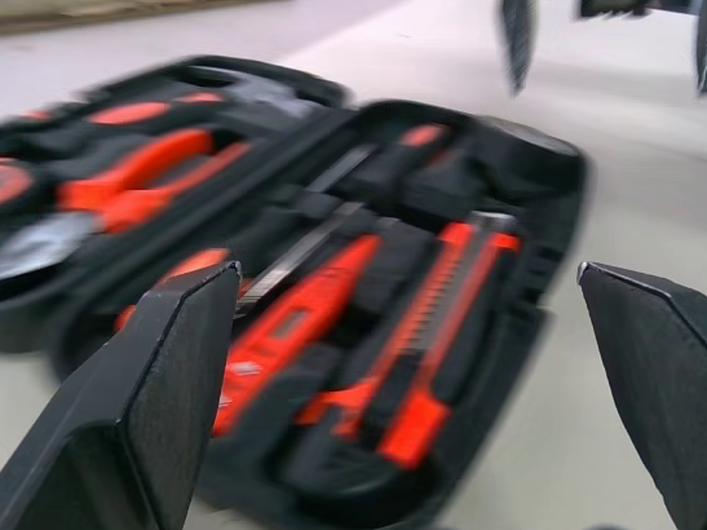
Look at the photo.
Question: How much deeper does the spot at pixel column 7, row 5 sit in the image than the spot at pixel column 30, row 397? In cm, please. Leave out the unit.
Answer: 30

Question: closer one? the spot at pixel column 626, row 290 / the spot at pixel column 569, row 225
Answer: spot at pixel column 626, row 290

Question: Tell me the depth offset from the spot at pixel column 251, row 473 to the spot at pixel column 242, row 182. In cm, please. Leave out the unit.
Answer: 10

Question: Depth to the spot at pixel column 686, row 340, please. In cm, please. Leave out the unit.
Answer: 7

Question: Q: distance between the spot at pixel column 626, row 290 and the spot at pixel column 569, row 225? In cm, please. Leave out the unit.
Answer: 15

Question: Measure the spot at pixel column 251, row 473 to the spot at pixel column 686, row 340, straight line. In cm, please. Leave out the unit.
Answer: 11

Question: Distance from the spot at pixel column 7, row 5 to the spot at pixel column 30, row 397? In cm, please. Leave out the unit.
Answer: 46

